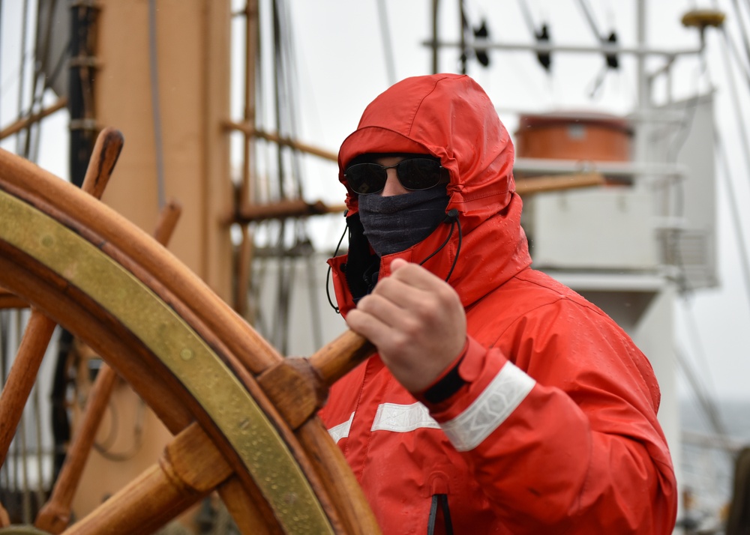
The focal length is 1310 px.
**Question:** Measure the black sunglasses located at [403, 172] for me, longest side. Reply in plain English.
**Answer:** It measures roughly 0.4 feet.

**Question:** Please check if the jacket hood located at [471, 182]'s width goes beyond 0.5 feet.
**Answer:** Yes

